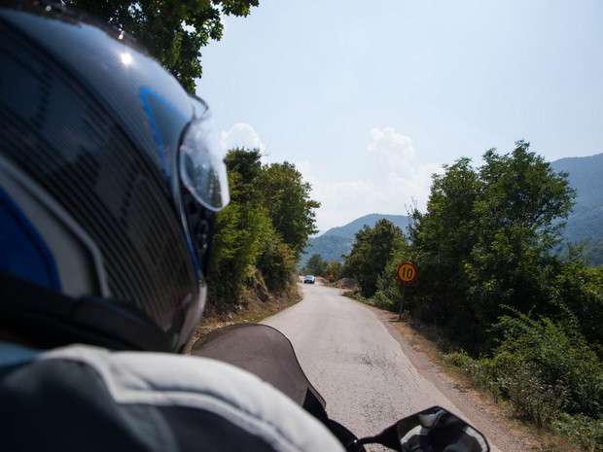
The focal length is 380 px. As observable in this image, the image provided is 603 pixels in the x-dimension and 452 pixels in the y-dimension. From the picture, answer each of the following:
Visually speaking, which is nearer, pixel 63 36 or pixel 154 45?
pixel 63 36

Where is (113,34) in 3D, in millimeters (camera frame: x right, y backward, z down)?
(-481, -976, -490)

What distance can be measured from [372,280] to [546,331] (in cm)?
3159

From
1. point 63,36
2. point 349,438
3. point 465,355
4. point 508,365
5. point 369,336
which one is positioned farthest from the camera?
point 369,336

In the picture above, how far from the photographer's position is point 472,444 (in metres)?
1.07

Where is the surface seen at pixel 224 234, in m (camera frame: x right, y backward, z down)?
(-2.17, -10.73, 0.25)

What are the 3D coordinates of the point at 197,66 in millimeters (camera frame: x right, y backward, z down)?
(-2189, -8070, -3370)

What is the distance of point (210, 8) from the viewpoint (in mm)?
6895

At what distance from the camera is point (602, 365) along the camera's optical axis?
724 cm

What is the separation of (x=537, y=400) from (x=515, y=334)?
4.59 metres

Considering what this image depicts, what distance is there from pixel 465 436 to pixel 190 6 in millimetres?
5203

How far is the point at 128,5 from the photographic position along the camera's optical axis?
477 centimetres

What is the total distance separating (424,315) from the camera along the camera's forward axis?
57.7 ft

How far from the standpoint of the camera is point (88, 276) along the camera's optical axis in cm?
66

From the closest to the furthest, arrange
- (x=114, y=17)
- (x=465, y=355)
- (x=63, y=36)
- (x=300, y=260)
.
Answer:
(x=63, y=36), (x=114, y=17), (x=465, y=355), (x=300, y=260)

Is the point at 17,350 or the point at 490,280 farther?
the point at 490,280

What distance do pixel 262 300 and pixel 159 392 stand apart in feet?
56.3

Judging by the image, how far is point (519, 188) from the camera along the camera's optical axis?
58.8 ft

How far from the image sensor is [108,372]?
0.45 meters

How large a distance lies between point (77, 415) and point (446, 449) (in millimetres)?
1034

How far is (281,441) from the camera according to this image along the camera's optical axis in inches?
18.3

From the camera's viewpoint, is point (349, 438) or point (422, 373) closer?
point (349, 438)

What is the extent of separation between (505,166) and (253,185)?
12.0m
